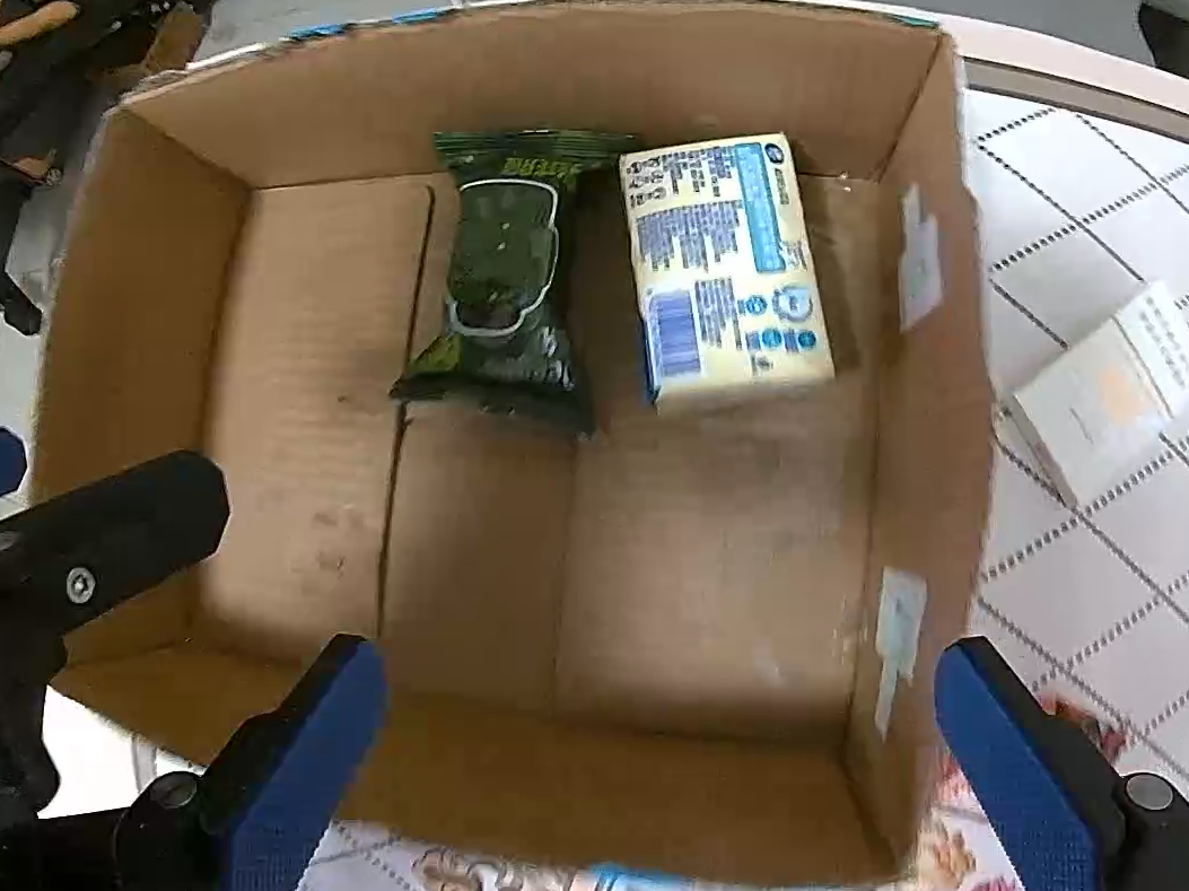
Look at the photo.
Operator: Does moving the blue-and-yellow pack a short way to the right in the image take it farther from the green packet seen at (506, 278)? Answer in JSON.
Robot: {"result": "yes"}
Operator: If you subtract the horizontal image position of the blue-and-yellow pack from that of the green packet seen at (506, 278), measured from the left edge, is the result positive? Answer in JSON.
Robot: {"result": "no"}
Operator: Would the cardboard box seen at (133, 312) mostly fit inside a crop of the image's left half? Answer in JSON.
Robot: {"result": "yes"}
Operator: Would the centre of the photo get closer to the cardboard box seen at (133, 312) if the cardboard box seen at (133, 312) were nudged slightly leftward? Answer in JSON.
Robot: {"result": "no"}
